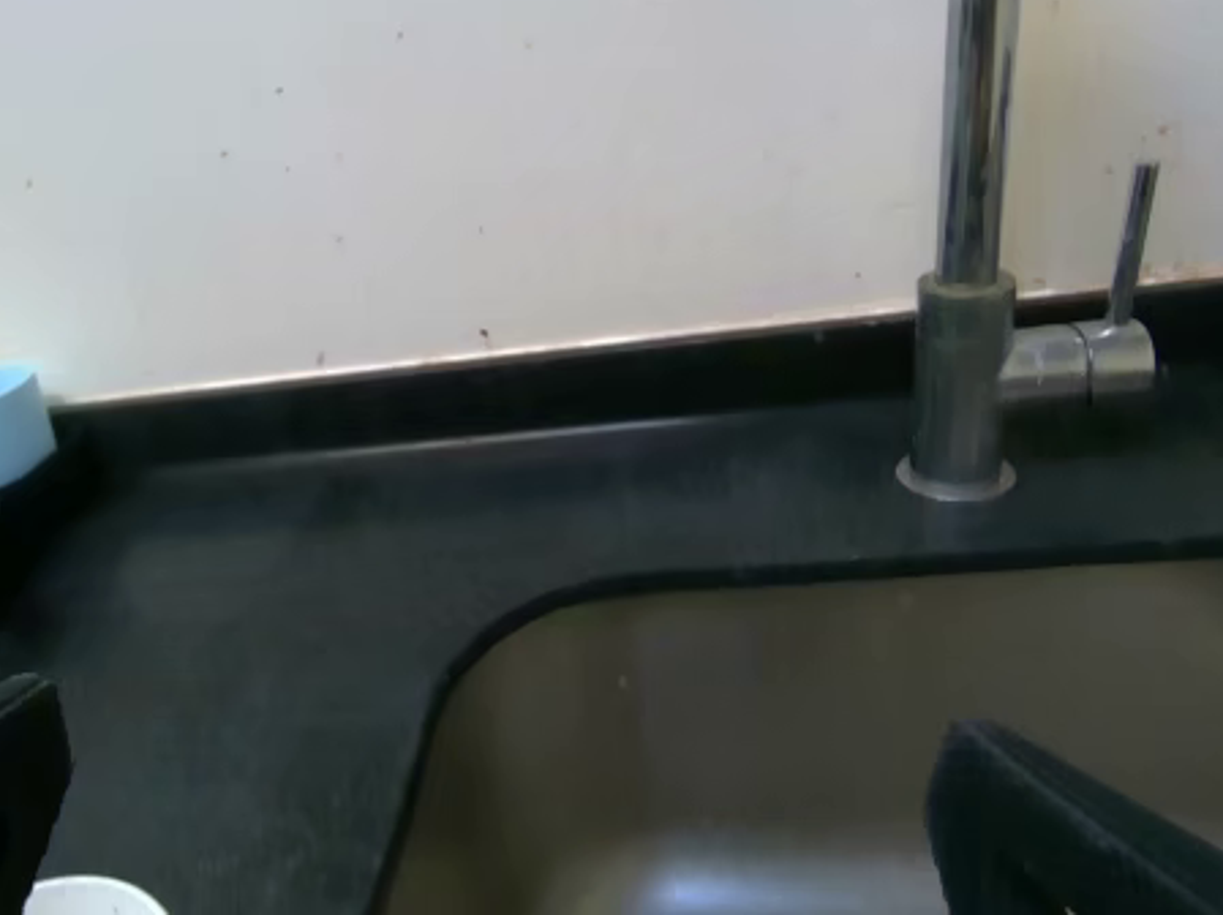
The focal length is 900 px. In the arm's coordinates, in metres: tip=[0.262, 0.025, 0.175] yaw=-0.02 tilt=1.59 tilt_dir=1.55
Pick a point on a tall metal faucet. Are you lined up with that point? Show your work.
Tall metal faucet: at (965, 262)
Where the gripper would land, going straight down: below the image
Gap right in the image: about 0.173 m
Gap up in the image: about 0.281 m
Image right, in the arm's axes = (cos(yaw), sin(yaw)) = (cos(-0.02), sin(-0.02)) = (1.000, -0.020)
Image up, in the arm's axes = (-sin(yaw), cos(yaw)) = (0.020, 1.000)
Move = gap right * image right + gap up * image up = 0.173 * (1.000, -0.020) + 0.281 * (0.020, 1.000) = (0.179, 0.278) m
Target = tip + move = (0.262, 0.025) + (0.179, 0.278) = (0.441, 0.303) m
Length of the move = sqrt(0.179^2 + 0.278^2) = 0.331 m
Lined up (within 0.02 m)? 0.331 >= 0.02, so no
